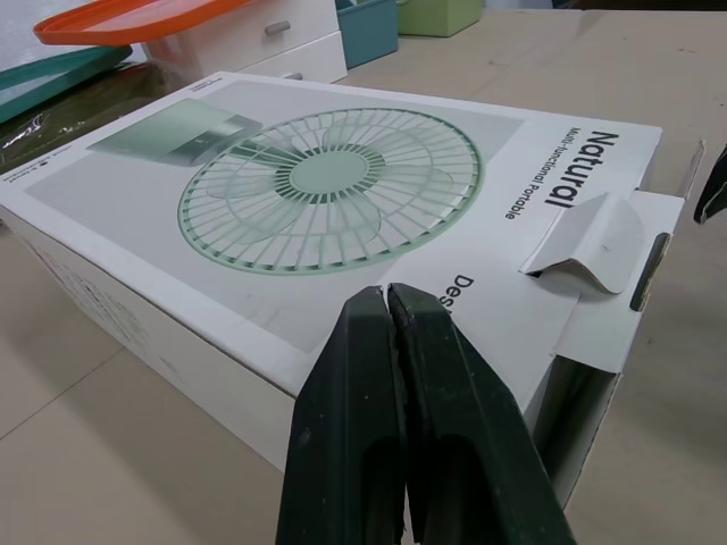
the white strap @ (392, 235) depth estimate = White strap not visible
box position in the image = (331, 183)
